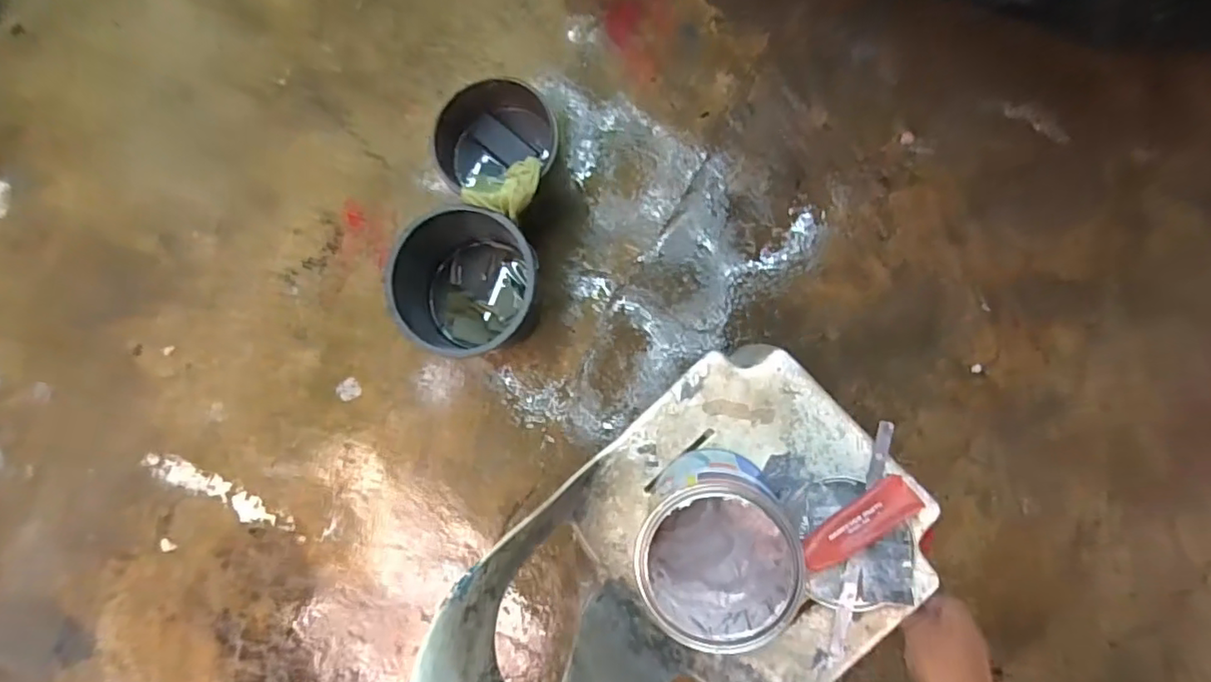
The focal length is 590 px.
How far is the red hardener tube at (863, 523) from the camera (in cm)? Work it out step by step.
Opposite edges: (804, 563), (910, 487)
Physical size ≈ 15.9 cm
Size in pixels = √((910 − 804)² + (563 − 487)²) = 130 px
Depth = focal length × physical size ÷ size in pixels = 590 × 15.9 ÷ 130 = 72.2 cm
